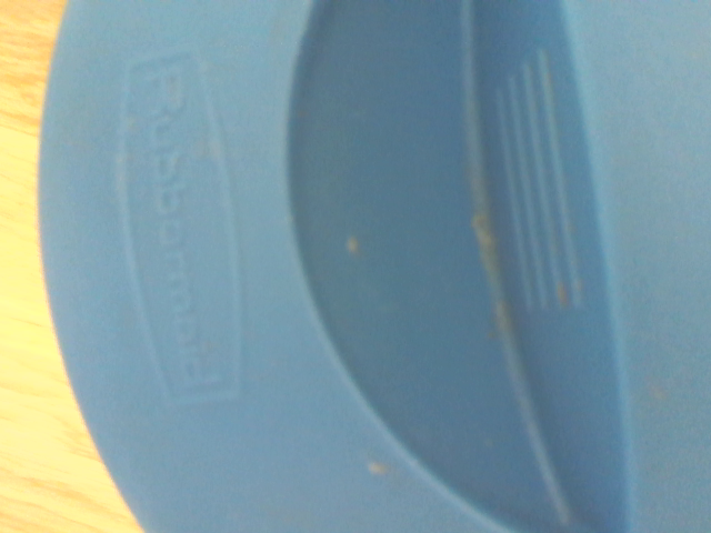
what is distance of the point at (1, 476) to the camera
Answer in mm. 315 mm
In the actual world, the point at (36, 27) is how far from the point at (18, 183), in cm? 8.0 cm
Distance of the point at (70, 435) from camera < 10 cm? no
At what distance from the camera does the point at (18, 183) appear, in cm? 33.0 cm
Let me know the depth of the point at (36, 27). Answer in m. 0.339 m
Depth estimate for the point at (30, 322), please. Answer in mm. 323 mm
